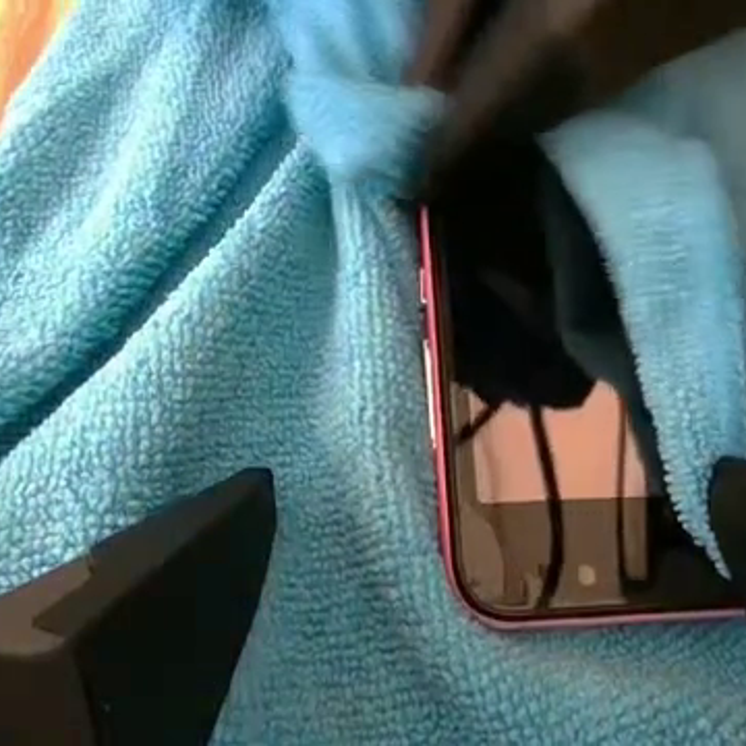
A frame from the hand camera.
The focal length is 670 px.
Does the right half of the photo contain less or more of the cloth at 139,355 than the left half?

Less.

Is it false that the cloth at 139,355 sits right of the photo's centre?

Yes.

